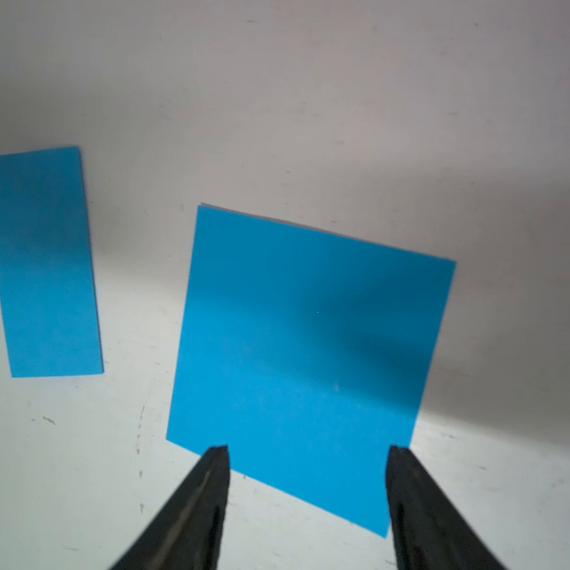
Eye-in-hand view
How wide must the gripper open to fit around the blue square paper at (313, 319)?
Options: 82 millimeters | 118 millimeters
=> 118 millimeters
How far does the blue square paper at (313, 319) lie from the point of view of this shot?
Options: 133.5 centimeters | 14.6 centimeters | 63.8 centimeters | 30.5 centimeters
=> 14.6 centimeters
